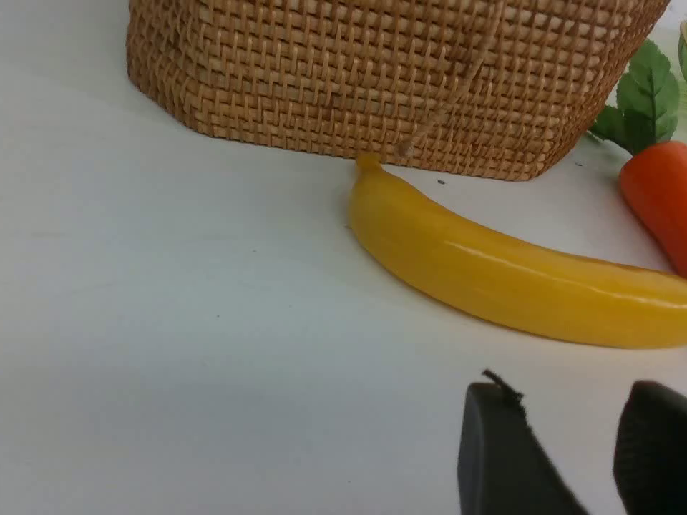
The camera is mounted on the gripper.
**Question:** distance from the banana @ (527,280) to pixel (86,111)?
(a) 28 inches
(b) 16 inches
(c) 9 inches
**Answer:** c

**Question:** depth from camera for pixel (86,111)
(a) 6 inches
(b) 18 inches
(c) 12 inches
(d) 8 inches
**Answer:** c

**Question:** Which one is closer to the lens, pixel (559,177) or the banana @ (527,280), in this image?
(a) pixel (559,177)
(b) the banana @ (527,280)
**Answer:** b

